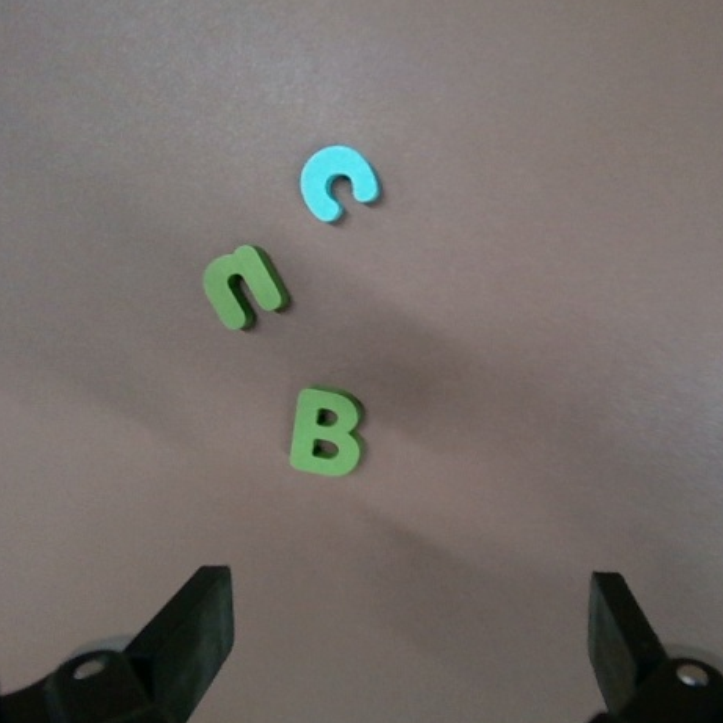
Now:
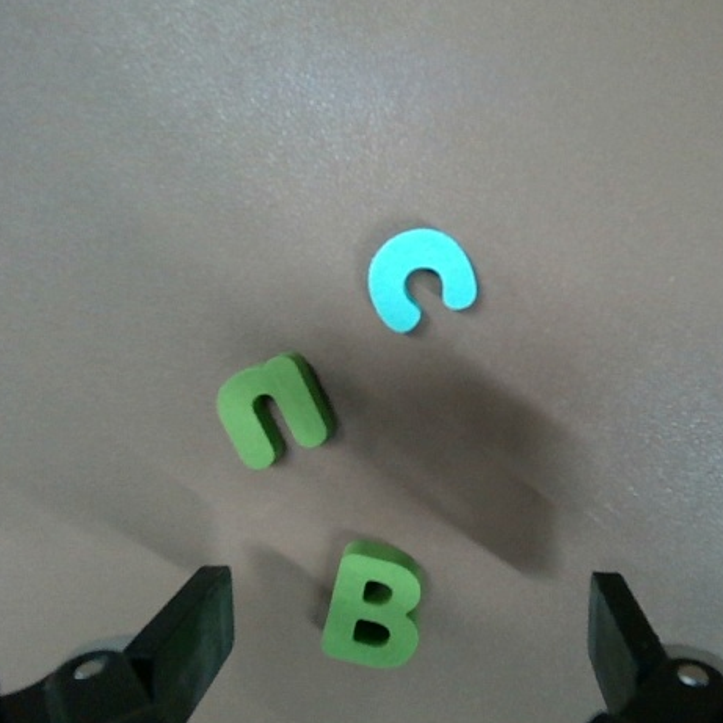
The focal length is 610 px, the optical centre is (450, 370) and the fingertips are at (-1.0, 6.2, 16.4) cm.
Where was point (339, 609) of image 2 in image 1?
[300, 431]
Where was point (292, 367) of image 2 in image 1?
[254, 253]
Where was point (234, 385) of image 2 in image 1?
[214, 268]
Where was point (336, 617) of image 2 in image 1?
[298, 437]
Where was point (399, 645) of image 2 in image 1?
[345, 457]
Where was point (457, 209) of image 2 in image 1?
[361, 132]
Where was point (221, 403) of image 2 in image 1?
[205, 282]
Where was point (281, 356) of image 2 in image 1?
[246, 245]
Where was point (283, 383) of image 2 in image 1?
[248, 265]
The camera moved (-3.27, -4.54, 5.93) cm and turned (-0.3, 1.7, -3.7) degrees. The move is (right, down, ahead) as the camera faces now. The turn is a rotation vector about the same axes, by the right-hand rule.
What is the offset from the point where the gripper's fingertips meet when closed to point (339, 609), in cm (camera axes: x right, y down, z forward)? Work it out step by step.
Match in image 1: (300, 431)
Lens distortion: small
Without the rotation = (300, 431) rotated by (0.3, -1.7, 3.7) degrees = (277, 418)
Disparity in y = 418 - 609 = -191 px
Pixels from centre = 418 - 370 = 48 px
Depth = (focal length * move down - pixels from centre * move ahead) / disparity = (610 * (-4.54) - 48 * 5.93) / (-191) = (-2769.4 - 284.64) / (-191) = -3054.04 / (-191) = 16.0 cm
Right of the camera = (x - centre x) * depth / focal length = (339 - 450) * 16.0 / 610 = -2.9 cm
Down from the camera = (y - centre y) * depth / focal length = (609 - 370) * 16.0 / 610 = 6.3 cm
Offset = (right, down, depth) - fingertips = (-2.9, 6.3, 16.0) - (-1.0, 6.2, 16.4) = (-1.9, 0.1, -0.4) cm
Would the fingertips close on that exact spot? yes
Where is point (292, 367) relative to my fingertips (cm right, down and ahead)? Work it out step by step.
Match in image 1: (254, 253)
Lens distortion: small
Without the rotation = (254, 253) rotated by (0.3, -1.7, 3.7) degrees = (242, 235)
Disparity in y = 235 - 367 = -132 px
Pixels from centre = 235 - 370 = -135 px
Depth = (focal length * move down - pixels from centre * move ahead) / disparity = (610 * (-4.54) - (-135) * 5.93) / (-132) = (-2769.4 - (-800.55)) / (-132) = -1968.85 / (-132) = 14.9 cm
Right of the camera = (x - centre x) * depth / focal length = (292 - 450) * 14.9 / 610 = -3.9 cm
Down from the camera = (y - centre y) * depth / focal length = (367 - 370) * 14.9 / 610 = -0.1 cm
Offset = (right, down, depth) - fingertips = (-3.9, -0.1, 14.9) - (-1.0, 6.2, 16.4) = (-2.9, -6.3, -1.5) cm
Would the fingertips close on that exact spot? no
